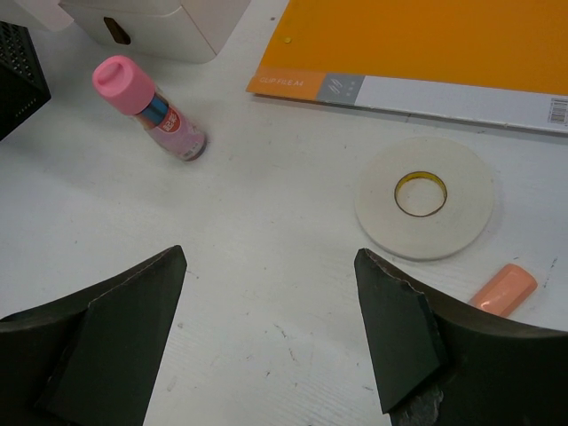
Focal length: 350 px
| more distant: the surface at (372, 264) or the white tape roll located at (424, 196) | the white tape roll located at (424, 196) |
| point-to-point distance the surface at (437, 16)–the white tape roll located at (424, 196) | 7.7 inches |
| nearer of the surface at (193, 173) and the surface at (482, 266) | the surface at (482, 266) |
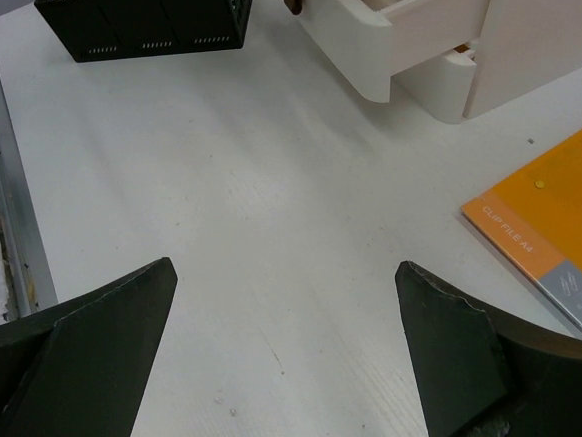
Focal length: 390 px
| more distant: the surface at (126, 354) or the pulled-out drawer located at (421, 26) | the pulled-out drawer located at (421, 26) |
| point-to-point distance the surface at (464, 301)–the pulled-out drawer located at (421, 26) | 11.3 inches |
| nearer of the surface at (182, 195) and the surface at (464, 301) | the surface at (464, 301) |
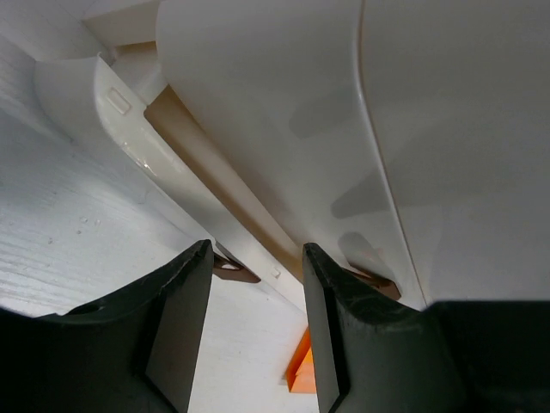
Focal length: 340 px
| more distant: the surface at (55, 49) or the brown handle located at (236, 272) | the brown handle located at (236, 272) |
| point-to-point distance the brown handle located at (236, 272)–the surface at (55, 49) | 5.6 inches |
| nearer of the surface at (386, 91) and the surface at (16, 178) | the surface at (386, 91) |
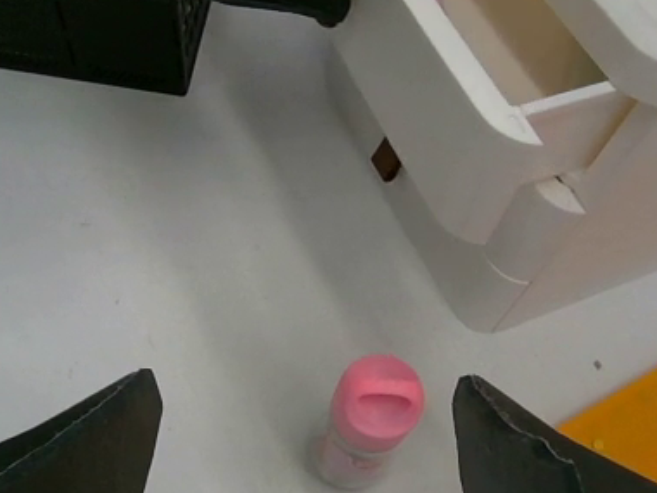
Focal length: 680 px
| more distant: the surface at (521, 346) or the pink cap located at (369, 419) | the surface at (521, 346) |
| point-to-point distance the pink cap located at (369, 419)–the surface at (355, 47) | 7.4 inches |
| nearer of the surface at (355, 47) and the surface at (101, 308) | the surface at (355, 47) |
